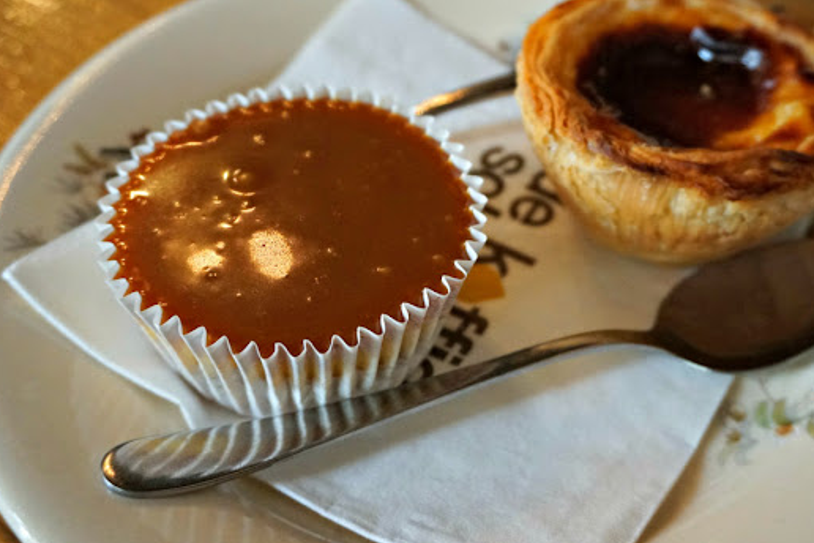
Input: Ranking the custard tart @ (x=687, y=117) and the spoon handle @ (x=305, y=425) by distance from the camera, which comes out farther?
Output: the custard tart
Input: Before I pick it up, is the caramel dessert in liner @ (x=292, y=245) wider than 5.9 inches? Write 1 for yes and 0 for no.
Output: 0
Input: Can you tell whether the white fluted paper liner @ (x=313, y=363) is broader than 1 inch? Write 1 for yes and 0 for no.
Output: 1
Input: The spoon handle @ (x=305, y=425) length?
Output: 3.9 inches
